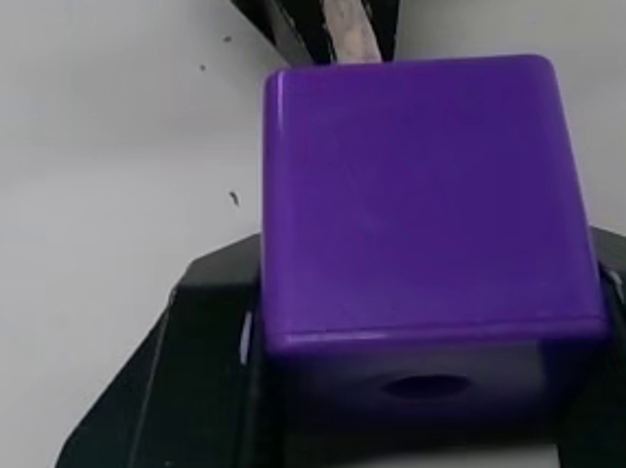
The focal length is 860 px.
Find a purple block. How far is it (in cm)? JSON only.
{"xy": [425, 232], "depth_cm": 7.3}
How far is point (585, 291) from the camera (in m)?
0.070
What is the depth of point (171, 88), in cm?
12.7
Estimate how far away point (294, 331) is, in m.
0.070
